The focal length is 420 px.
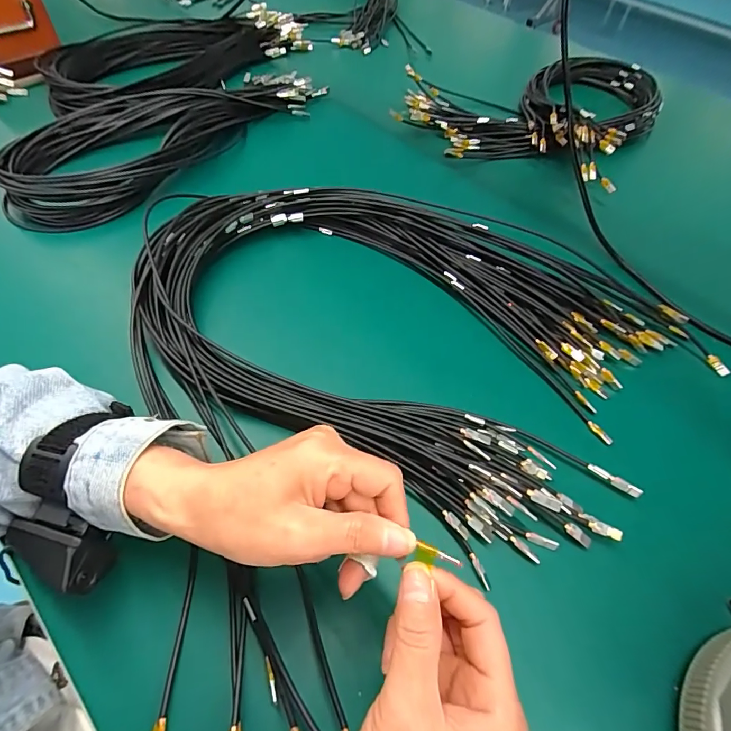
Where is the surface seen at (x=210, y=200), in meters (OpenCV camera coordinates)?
(-0.177, -0.189, 0.478)

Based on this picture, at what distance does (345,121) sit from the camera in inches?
26.24

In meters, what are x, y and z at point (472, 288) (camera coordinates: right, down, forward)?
(0.113, -0.081, 0.442)

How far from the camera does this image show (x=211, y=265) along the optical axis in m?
0.45

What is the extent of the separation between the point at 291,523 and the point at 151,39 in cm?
92.9

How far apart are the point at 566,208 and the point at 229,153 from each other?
471 millimetres

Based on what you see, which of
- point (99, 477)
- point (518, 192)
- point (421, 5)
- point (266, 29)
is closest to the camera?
point (99, 477)

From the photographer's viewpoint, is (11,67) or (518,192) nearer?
(518,192)

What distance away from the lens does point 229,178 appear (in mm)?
586

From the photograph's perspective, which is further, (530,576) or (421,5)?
(421,5)

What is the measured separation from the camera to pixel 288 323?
1.529 feet

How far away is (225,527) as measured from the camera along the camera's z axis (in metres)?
0.19

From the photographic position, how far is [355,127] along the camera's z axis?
2.151ft

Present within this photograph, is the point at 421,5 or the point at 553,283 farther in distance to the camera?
the point at 421,5

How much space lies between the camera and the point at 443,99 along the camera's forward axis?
0.72m

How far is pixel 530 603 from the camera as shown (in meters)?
0.29

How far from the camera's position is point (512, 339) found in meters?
0.42

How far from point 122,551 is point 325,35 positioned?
3.211 ft

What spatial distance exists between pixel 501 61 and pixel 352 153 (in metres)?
0.67

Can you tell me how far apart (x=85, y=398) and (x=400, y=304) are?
0.30 m

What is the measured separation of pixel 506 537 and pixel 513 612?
48 mm

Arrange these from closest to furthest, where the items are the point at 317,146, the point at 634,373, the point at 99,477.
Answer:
the point at 99,477 → the point at 634,373 → the point at 317,146

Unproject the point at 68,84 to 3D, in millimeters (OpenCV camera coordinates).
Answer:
(-431, -408, 607)
